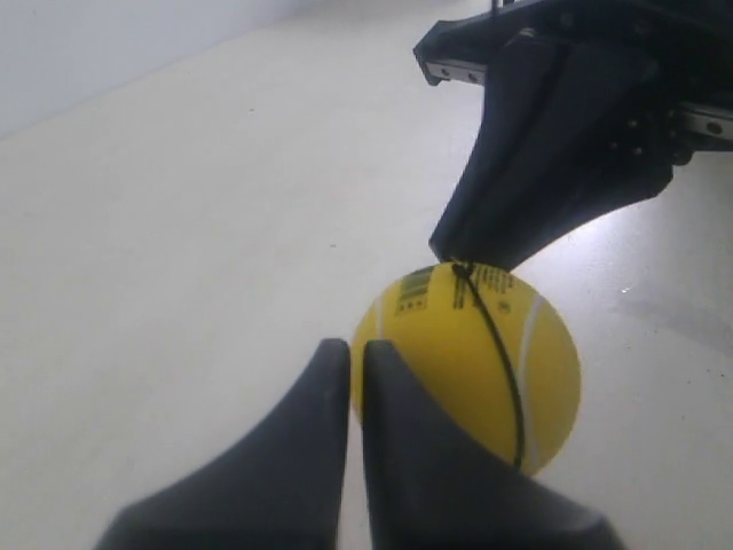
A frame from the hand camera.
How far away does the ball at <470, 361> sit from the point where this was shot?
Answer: The camera is 12.2 cm from the ball at <470, 361>.
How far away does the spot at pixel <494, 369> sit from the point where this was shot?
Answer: The camera is 12.0 cm from the spot at pixel <494, 369>.
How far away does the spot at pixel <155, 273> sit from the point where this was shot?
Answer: The camera is 36.4 cm from the spot at pixel <155, 273>.
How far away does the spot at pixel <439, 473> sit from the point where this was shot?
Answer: The camera is 6.7 cm from the spot at pixel <439, 473>.
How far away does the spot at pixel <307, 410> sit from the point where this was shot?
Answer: The camera is 8.5 cm from the spot at pixel <307, 410>.
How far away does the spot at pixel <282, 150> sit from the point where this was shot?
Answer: The camera is 51.7 cm from the spot at pixel <282, 150>.
